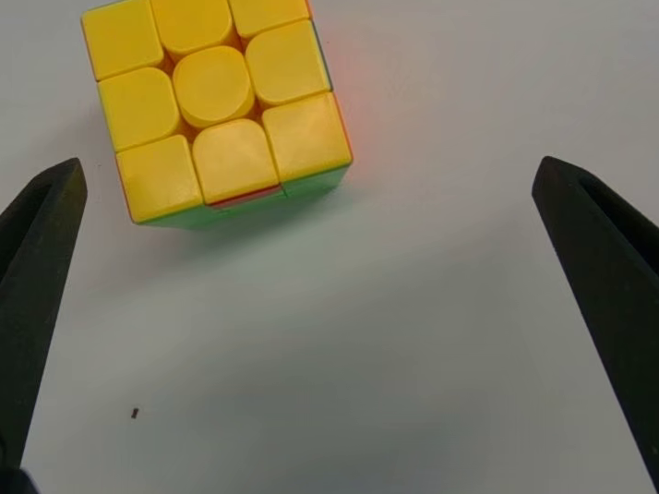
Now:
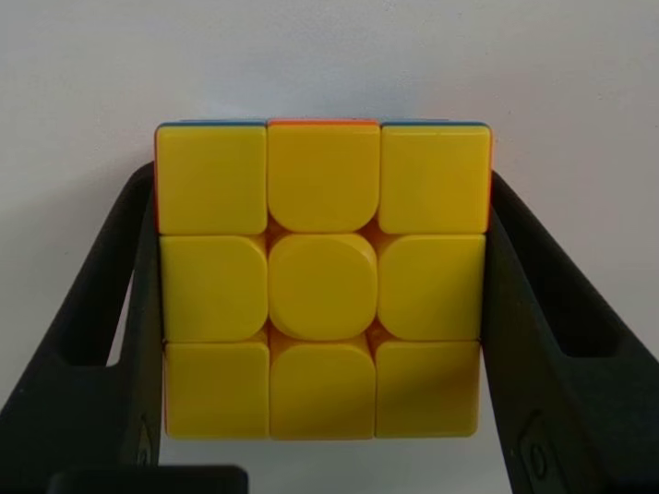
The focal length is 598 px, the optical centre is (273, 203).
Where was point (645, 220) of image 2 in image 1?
[492, 103]
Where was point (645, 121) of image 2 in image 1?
[473, 28]
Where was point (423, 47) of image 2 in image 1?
hidden
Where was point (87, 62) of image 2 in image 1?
[57, 45]
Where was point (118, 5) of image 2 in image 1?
[76, 4]
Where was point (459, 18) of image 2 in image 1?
out of view
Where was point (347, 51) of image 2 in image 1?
hidden
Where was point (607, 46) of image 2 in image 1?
out of view
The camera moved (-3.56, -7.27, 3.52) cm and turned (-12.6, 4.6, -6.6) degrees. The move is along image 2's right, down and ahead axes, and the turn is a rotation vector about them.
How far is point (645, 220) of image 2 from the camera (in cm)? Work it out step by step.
In image 1: (492, 103)
Lens distortion: small
With the camera's turn undone = (492, 103) rotated by (12.6, -4.6, 6.6) degrees = (468, -10)
Disparity in y = -10 − 220 = -230 px
Pixels from centre = -10 − 203 = -213 px
Depth = (focal length × move down − pixels from centre × move ahead) / disparity = (598 × (-7.27) − (-213) × 3.52) / (-230) = (-4347.46 − (-749.76)) / (-230) = -3597.7 / (-230) = 15.6 cm
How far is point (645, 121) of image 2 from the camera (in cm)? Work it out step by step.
In image 1: (473, 28)
Lens distortion: small
With the camera's turn undone = (473, 28) rotated by (12.6, -4.6, 6.6) degrees = (464, -96)
Disparity in y = -96 − 121 = -217 px
Pixels from centre = -96 − 203 = -299 px
Depth = (focal length × move down − pixels from centre × move ahead) / disparity = (598 × (-7.27) − (-299) × 3.52) / (-217) = (-4347.46 − (-1052.48)) / (-217) = -3294.98 / (-217) = 15.2 cm
